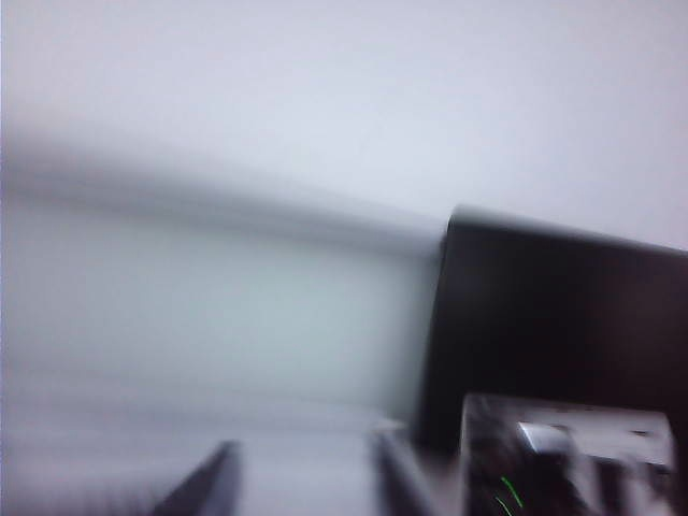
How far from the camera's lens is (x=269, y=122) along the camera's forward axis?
66.7 cm

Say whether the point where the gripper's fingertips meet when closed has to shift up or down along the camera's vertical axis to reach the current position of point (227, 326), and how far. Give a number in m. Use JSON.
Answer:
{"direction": "down", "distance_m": 0.053}

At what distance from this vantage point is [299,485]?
656 mm

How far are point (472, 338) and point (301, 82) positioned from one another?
419mm

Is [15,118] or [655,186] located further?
[655,186]

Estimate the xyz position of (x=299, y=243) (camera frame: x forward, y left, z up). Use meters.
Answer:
(0.684, 0.075, 0.022)

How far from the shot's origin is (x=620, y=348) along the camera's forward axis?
634mm

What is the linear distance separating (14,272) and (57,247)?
5.5 cm

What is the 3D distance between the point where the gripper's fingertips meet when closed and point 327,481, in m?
0.628

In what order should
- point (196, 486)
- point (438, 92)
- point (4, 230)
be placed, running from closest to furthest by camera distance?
point (196, 486) → point (4, 230) → point (438, 92)

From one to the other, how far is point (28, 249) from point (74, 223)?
0.199ft

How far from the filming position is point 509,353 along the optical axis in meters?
0.645

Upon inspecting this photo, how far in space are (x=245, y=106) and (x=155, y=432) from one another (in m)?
0.439

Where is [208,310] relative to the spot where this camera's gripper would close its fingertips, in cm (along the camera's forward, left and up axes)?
(55.8, 18.5, -3.0)

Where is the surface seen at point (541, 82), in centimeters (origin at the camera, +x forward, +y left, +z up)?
(74.5, -28.6, 26.9)

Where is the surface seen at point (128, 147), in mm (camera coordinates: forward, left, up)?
(626, 287, 142)

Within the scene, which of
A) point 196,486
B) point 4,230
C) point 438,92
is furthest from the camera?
point 438,92

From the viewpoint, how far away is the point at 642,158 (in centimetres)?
77.4

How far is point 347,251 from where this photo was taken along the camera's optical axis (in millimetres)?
700

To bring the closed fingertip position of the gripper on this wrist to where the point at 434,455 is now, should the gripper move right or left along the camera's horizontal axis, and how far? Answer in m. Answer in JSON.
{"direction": "right", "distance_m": 0.116}

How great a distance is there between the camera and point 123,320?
0.626 meters

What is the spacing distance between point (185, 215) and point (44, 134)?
7.47 inches

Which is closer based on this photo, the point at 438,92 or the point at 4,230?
the point at 4,230

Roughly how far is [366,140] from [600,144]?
371mm

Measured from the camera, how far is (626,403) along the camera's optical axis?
24.70 inches

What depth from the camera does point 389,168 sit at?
2.312 feet

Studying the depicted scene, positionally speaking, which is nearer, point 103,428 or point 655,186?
point 103,428
